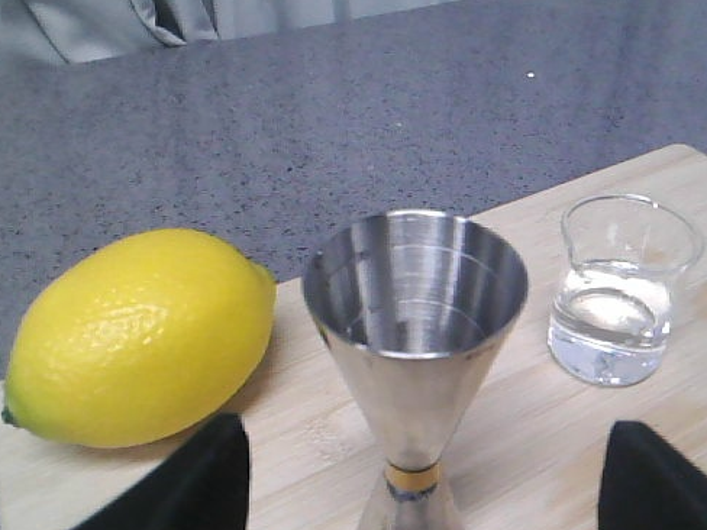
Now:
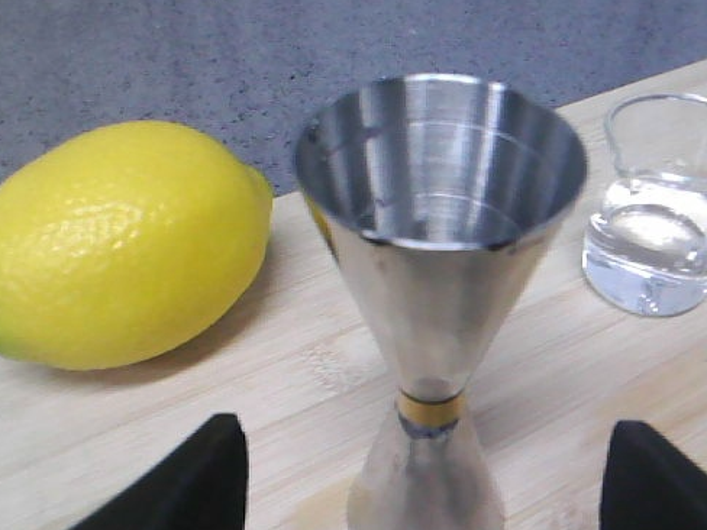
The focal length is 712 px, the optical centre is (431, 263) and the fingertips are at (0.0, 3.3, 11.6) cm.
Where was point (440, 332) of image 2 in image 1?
[419, 417]
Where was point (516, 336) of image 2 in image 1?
[490, 408]
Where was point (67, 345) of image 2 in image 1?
[101, 427]
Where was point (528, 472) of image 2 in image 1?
out of view
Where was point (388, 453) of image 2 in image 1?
[378, 516]
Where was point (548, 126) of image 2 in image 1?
[501, 251]
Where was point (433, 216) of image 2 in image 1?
[413, 317]
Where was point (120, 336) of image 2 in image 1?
[147, 418]
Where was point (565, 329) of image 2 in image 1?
[533, 400]
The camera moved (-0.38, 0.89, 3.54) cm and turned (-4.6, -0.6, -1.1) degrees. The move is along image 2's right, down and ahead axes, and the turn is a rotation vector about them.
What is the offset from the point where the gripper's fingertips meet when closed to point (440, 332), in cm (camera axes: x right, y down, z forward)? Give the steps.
In image 1: (419, 417)
Lens distortion: small
Corrected for the turn = (419, 417) rotated by (4.6, 0.6, 1.1) degrees = (424, 358)
Parallax in y = 358 - 332 = 26 px
Pixels from centre = 358 - 263 = 95 px
Depth = (focal length * move down - pixels from centre * move ahead) / parallax = (712 * 0.89 - 95 * 3.54) / 26 = (633.68 - 336.3) / 26 = 297.38 / 26 = 11.4 cm
Right of the camera = (x - centre x) * depth / focal length = (440 - 431) * 11.4 / 712 = 0.1 cm
Down from the camera = (y - centre y) * depth / focal length = (332 - 263) * 11.4 / 712 = 1.1 cm
From the fingertips = (right, down, depth) - fingertips = (0.1, 1.1, 11.4) - (0.0, 3.3, 11.6) = (0.1, -2.2, -0.2) cm
Would closing now pinch that exact spot? no
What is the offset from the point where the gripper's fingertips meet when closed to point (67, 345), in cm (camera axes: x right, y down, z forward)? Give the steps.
In image 1: (101, 427)
Lens distortion: small
Corrected for the turn = (101, 427) rotated by (4.6, 0.6, 1.1) degrees = (112, 361)
Parallax in x = 112 - 67 = 45 px
Pixels from centre = 112 - 431 = -319 px
Depth = (focal length * move right - pixels from centre * move ahead) / parallax = (712 * (-0.38) - (-319) * 3.54) / 45 = (-270.56 - (-1129.26)) / 45 = 858.7 / 45 = 19.1 cm
Right of the camera: about -9.6 cm
Down from the camera: about 2.2 cm
From the fingertips = (right, down, depth) - fingertips = (-9.6, 2.2, 19.1) - (0.0, 3.3, 11.6) = (-9.6, -1.1, 7.5) cm
Would closing now pinch that exact spot? no
